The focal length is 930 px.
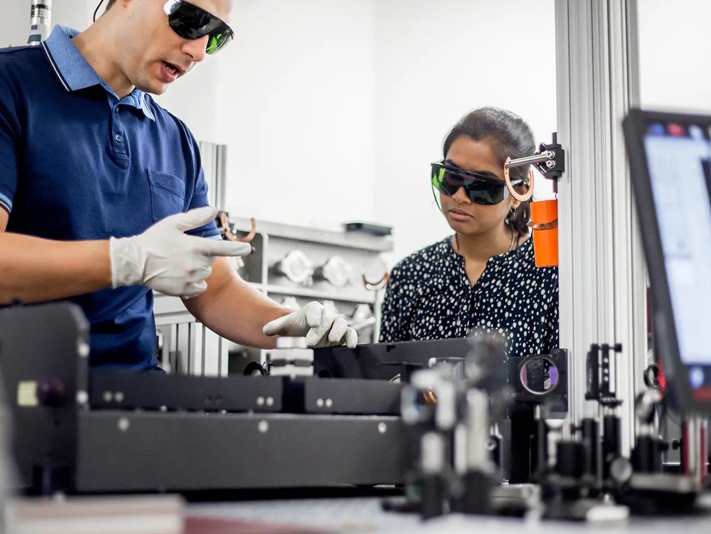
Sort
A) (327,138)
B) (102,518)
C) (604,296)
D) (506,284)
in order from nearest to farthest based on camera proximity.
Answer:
(102,518) < (604,296) < (506,284) < (327,138)

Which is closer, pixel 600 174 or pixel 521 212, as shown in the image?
pixel 600 174

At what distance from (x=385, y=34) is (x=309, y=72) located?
2.47 ft

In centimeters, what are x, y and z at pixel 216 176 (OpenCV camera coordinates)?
(-63, -41, 420)

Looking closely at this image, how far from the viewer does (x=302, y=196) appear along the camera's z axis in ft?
17.8

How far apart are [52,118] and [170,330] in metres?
1.89

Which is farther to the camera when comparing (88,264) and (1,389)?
(88,264)

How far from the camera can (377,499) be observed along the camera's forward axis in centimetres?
111

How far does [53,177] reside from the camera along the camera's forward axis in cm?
164

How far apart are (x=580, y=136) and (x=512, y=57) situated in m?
4.35

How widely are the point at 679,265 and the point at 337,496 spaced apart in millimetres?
498

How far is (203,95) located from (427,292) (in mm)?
2294

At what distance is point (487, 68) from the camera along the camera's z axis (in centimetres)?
574

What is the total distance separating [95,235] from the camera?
1701 mm

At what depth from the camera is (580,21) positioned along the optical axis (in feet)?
4.99

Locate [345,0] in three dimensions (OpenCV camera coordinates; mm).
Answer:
(-62, -1687, 5904)

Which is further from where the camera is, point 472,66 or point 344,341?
point 472,66

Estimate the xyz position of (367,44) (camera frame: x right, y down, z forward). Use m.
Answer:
(0.08, -1.44, 6.03)

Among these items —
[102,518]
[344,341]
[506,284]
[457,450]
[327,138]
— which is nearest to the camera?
[102,518]

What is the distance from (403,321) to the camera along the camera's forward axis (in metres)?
3.00

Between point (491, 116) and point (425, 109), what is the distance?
3023mm

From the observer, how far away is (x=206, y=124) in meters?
4.80

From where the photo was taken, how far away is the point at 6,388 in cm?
102
